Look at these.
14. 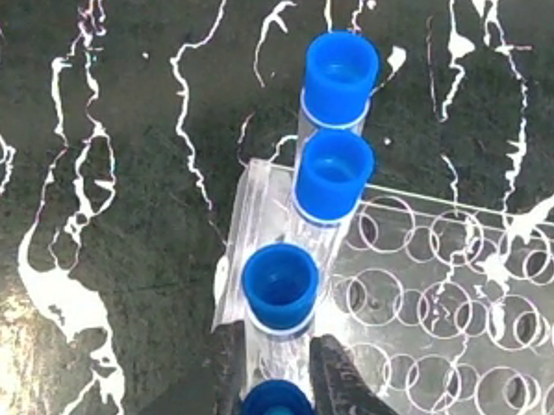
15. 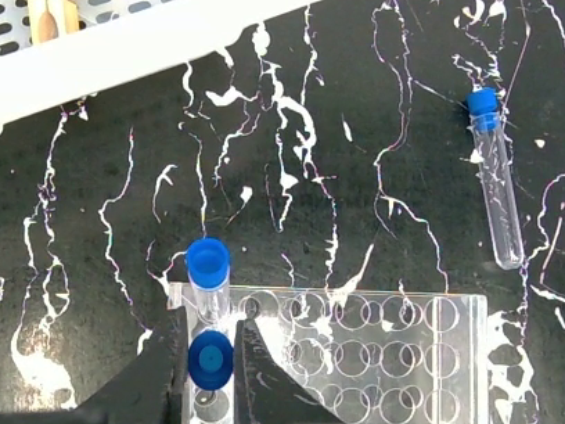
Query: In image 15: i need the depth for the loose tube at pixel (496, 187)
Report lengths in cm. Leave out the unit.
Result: 28.2
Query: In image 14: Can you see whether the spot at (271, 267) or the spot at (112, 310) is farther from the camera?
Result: spot at (112, 310)
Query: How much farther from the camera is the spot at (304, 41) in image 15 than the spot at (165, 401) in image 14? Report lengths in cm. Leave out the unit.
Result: 17.4
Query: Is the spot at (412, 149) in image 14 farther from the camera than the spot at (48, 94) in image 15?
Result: yes
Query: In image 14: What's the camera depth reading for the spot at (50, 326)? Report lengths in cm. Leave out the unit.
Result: 20.0
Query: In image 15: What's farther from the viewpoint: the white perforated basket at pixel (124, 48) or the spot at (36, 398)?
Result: spot at (36, 398)
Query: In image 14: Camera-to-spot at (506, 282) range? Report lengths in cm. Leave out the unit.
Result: 22.0
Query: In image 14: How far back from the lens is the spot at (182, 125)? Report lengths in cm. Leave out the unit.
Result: 21.2
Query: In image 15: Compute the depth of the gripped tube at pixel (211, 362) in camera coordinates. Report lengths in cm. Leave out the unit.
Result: 12.3
